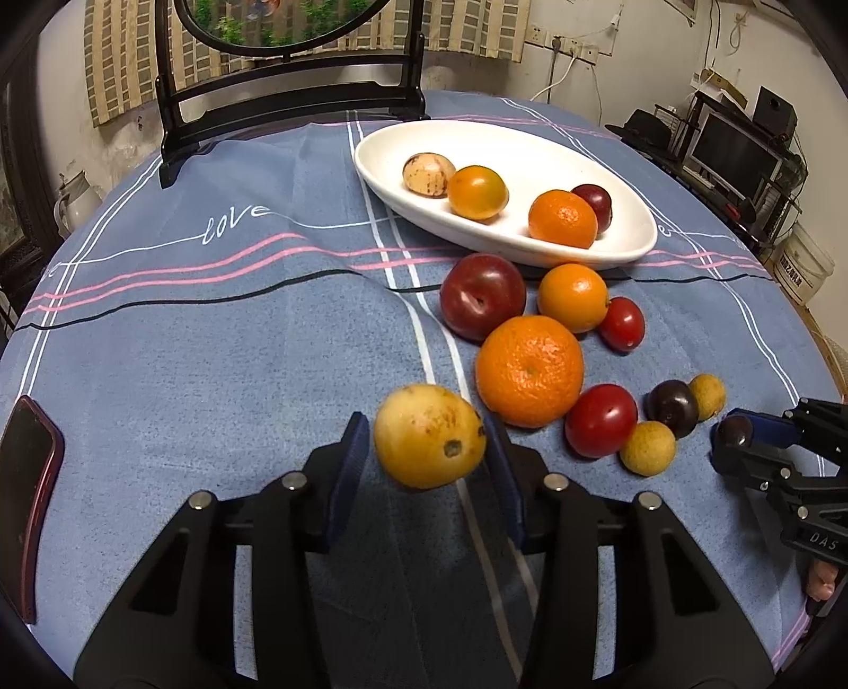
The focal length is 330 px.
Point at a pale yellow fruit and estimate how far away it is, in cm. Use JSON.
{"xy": [428, 434], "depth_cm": 9.5}
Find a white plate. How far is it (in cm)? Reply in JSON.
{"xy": [531, 164], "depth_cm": 29.9}
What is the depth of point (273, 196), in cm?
23.1
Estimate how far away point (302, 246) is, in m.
0.174
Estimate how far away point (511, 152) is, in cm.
30.6
